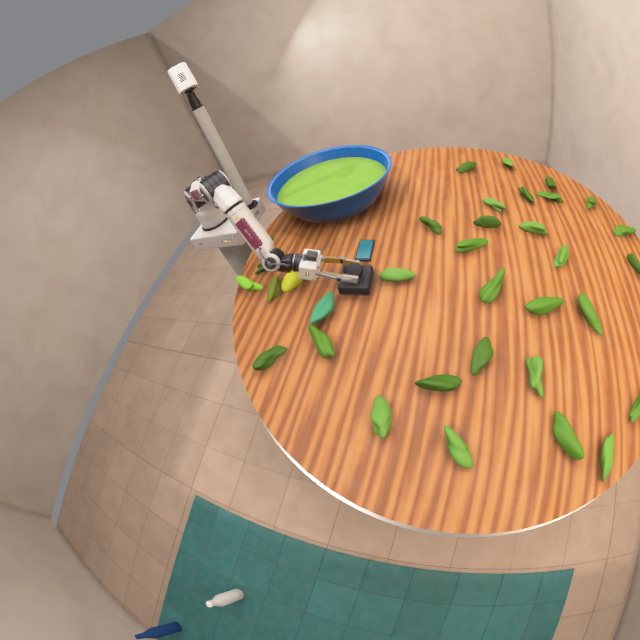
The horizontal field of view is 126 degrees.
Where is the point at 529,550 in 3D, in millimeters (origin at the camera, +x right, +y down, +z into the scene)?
(975, 1072, 798)

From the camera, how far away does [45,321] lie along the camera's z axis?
1.747m

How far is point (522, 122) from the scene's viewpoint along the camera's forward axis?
6.697 ft

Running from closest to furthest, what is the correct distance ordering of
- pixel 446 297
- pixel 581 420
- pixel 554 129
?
pixel 581 420 → pixel 446 297 → pixel 554 129

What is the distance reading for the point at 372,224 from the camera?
1.194 metres

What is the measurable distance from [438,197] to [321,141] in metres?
2.487

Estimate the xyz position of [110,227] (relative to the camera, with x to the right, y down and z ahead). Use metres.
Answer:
(-2.105, -0.929, 2.303)

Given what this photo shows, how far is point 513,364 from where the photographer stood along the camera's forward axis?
2.261 feet

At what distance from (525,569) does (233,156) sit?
4.866 meters

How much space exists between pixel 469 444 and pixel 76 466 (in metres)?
3.033

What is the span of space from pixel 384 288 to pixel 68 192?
2.854 metres

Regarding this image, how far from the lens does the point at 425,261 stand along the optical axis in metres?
0.993

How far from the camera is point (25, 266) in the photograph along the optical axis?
151.6cm

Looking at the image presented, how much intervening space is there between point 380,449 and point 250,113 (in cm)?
372.6

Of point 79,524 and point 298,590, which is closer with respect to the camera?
point 298,590

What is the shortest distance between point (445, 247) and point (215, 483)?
1707 mm

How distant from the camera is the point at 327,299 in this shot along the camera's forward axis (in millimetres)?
973

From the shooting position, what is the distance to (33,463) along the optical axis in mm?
1481

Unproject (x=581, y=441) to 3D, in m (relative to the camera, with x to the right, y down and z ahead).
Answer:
(0.685, 0.318, 0.498)

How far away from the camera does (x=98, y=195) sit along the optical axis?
2.097 m

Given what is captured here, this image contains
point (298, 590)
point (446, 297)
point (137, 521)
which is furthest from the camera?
point (137, 521)

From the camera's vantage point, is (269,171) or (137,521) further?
(269,171)
